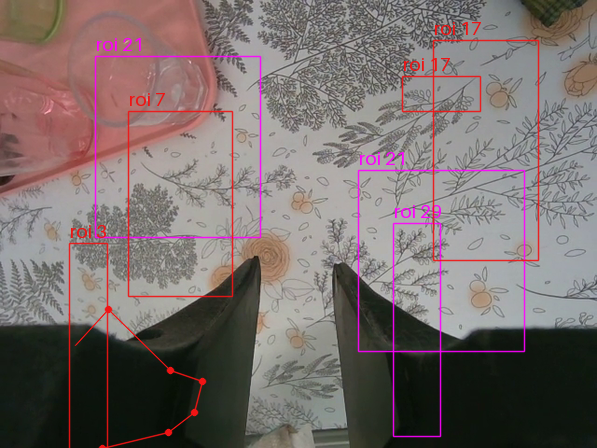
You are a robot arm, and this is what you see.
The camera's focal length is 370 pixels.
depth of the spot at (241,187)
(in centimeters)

28.2cm.

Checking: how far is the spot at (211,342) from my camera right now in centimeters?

7.0cm.

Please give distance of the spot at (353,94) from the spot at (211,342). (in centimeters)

21.7cm.

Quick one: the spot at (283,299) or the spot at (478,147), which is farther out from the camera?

The spot at (283,299).

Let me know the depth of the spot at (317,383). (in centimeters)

29.2cm.

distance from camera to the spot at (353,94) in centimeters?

24.9cm.

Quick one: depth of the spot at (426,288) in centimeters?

25.7cm.

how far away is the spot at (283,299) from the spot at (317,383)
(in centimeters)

7.3cm.

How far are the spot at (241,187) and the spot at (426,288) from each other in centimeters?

15.4cm.

